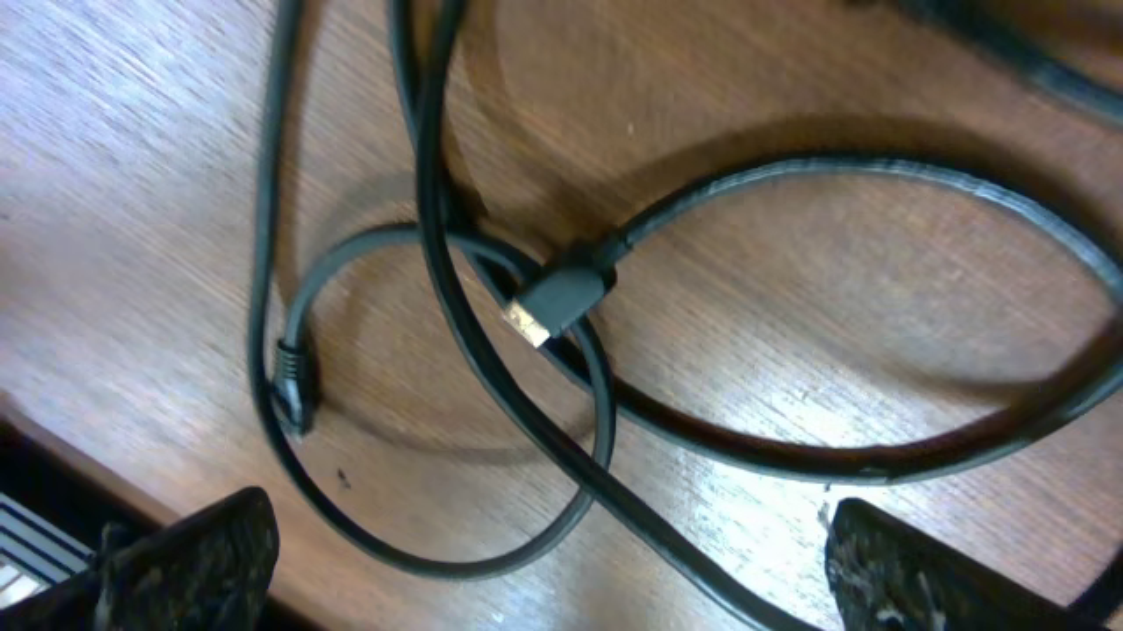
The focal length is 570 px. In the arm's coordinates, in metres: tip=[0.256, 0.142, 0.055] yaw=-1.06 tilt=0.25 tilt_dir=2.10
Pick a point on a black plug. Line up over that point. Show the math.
Black plug: at (574, 281)
Going straight down, the gripper lands at: (620, 340)
Gap right in the image ≈ -0.009 m
Gap up in the image ≈ 0.022 m
Image right, in the arm's axes = (cos(yaw), sin(yaw)) = (cos(-1.06), sin(-1.06)) = (0.489, -0.872)
Image up, in the arm's axes = (-sin(yaw), cos(yaw)) = (0.872, 0.489)
Move = gap right * image right + gap up * image up = -0.009 * (0.489, -0.872) + 0.022 * (0.872, 0.489) = (0.015, 0.019) m
Goal = tip + move = (0.256, 0.142) + (0.015, 0.019) = (0.271, 0.161) m
Length of the move = sqrt(0.015^2 + 0.019^2) = 0.024 m
Lined up before the move (within 0.02 m)? 0.024 >= 0.02, so no
